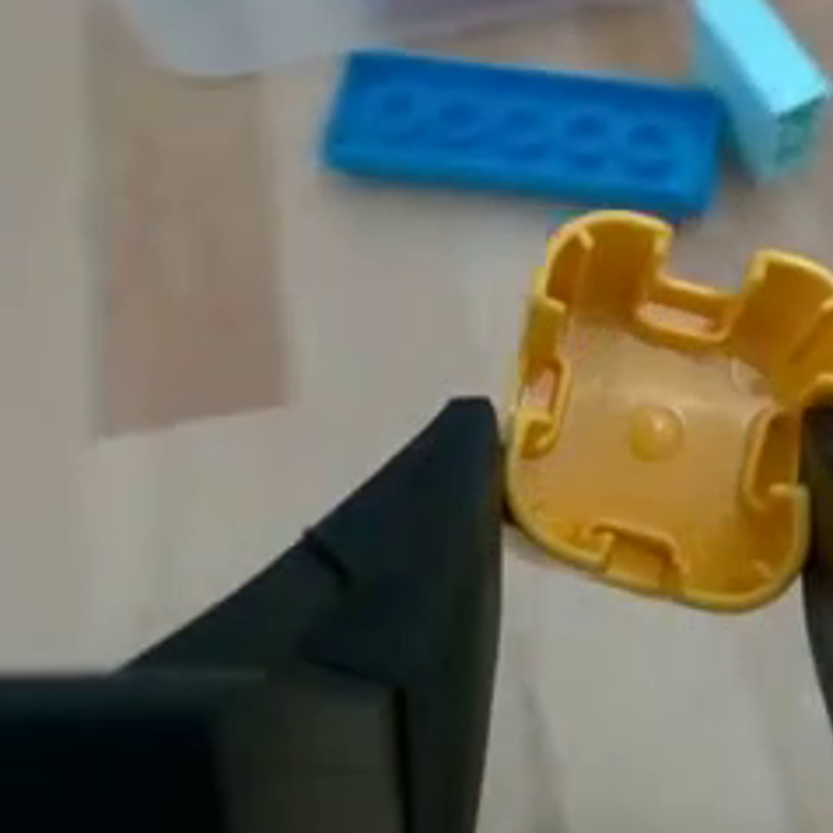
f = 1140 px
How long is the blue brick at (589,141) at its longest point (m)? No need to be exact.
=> It's about 0.10 m long.
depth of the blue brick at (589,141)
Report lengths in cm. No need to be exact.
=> It's 29 cm away.
